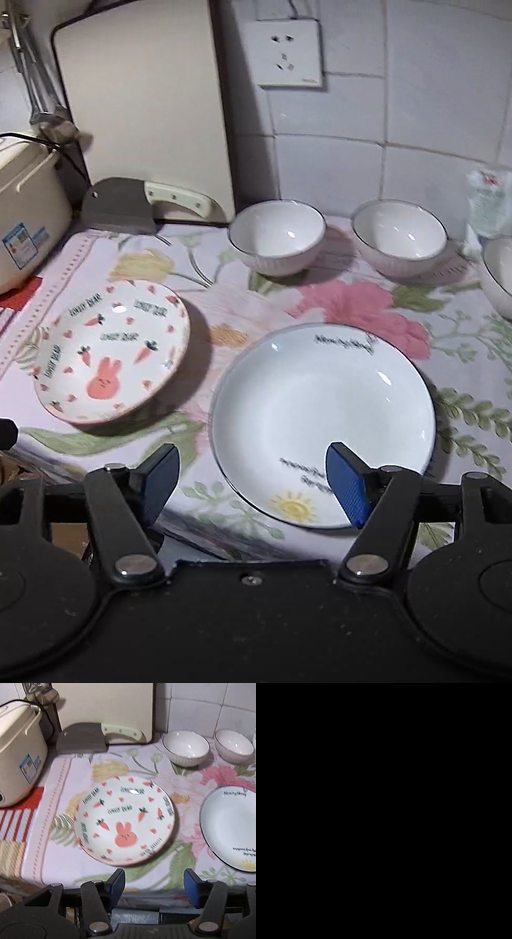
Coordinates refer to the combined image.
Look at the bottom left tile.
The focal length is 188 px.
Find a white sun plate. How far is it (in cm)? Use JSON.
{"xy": [242, 828], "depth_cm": 37.0}
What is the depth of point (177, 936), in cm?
5.5
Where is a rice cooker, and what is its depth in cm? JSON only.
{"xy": [0, 757], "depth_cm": 27.1}
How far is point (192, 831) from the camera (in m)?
0.38
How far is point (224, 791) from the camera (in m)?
0.40
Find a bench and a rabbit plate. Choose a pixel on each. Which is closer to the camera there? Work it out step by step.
Bench: pixel (55, 779), depth ≈ 43.1 cm
Rabbit plate: pixel (125, 822), depth ≈ 38.1 cm
Depths: 38.1 < 43.1
Closer: rabbit plate
